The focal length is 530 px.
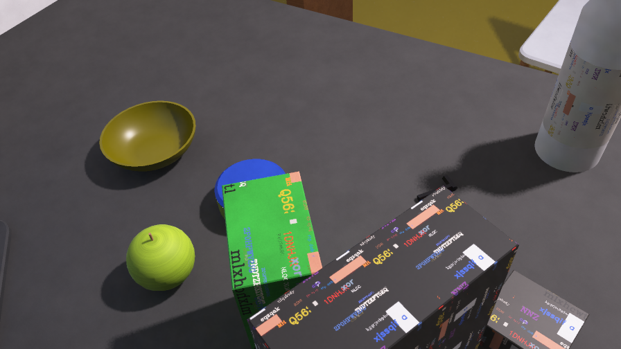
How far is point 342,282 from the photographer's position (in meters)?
0.309

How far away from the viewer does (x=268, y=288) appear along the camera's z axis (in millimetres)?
369

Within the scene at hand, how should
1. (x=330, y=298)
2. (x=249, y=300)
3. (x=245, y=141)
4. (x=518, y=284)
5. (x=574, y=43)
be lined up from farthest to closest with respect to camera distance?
(x=245, y=141) → (x=574, y=43) → (x=518, y=284) → (x=249, y=300) → (x=330, y=298)

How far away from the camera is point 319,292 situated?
1.003 ft

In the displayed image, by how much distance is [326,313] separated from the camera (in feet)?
0.973

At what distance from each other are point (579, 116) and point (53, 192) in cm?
62.7

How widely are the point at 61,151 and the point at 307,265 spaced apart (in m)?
0.488

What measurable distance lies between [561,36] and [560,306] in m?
1.334

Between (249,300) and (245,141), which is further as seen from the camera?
(245,141)

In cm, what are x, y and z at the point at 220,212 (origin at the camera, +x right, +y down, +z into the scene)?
(-10.7, 4.5, 62.4)

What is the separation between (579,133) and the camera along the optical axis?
1.935 feet

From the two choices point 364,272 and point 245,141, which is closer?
point 364,272

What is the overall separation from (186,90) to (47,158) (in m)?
0.213

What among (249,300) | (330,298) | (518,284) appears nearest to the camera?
(330,298)

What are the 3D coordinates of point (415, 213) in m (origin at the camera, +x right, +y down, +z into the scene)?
(0.068, 0.025, 0.340)

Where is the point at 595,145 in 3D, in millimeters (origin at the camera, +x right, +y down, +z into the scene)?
(324, -33, 600)

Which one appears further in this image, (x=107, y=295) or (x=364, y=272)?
(x=107, y=295)

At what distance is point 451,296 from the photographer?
0.299m

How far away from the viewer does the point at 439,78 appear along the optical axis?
76.7 centimetres

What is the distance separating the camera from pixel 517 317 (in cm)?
47.1

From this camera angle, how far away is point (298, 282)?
1.215 ft

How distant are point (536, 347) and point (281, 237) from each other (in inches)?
9.70

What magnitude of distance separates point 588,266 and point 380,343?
1.191ft
